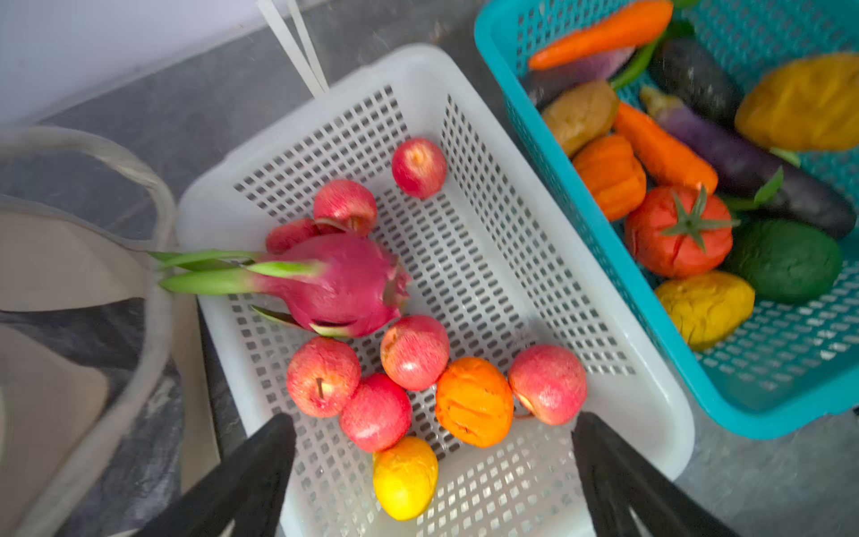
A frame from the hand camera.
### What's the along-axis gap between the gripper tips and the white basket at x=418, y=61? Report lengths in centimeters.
23.4cm

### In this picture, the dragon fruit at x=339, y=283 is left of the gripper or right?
Left

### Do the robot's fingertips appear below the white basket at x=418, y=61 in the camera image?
Yes

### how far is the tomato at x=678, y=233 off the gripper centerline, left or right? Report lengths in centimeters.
20.1cm to the right

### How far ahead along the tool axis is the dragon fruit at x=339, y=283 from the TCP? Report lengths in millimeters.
138mm

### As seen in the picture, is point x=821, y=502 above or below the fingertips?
Below

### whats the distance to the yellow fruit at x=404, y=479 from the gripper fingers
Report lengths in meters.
0.182m

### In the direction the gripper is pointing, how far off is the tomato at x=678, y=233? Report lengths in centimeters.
16.4cm

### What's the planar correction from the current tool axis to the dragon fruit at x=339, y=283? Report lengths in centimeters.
6.9cm to the left; 3.2cm down

